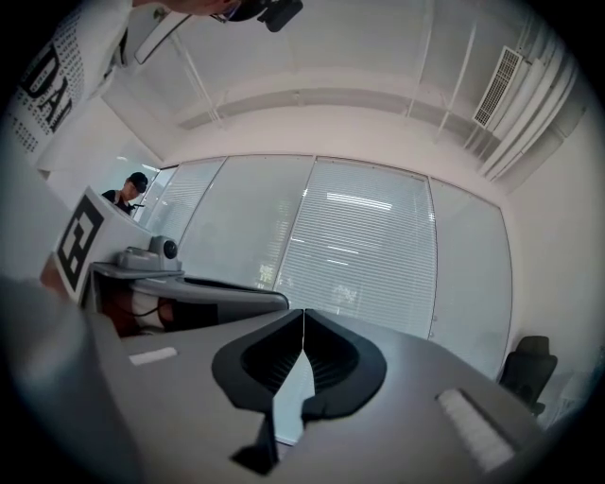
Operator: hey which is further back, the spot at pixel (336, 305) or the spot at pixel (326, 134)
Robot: Probably the spot at pixel (326, 134).
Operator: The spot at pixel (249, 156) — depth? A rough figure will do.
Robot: It's about 87 cm away.
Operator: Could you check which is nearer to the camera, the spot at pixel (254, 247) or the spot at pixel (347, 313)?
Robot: The nearer one is the spot at pixel (347, 313).
